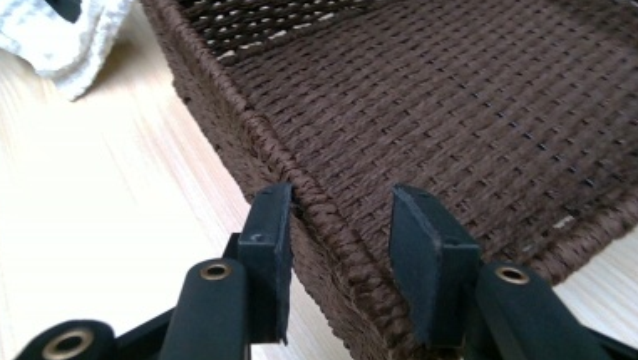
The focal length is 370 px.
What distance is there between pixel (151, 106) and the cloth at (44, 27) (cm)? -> It comes to 10.2 centimetres.
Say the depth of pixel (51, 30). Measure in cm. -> Pixel (51, 30) sits about 27.6 centimetres away.
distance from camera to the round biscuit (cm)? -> This image doesn't seem to have a round biscuit in it.
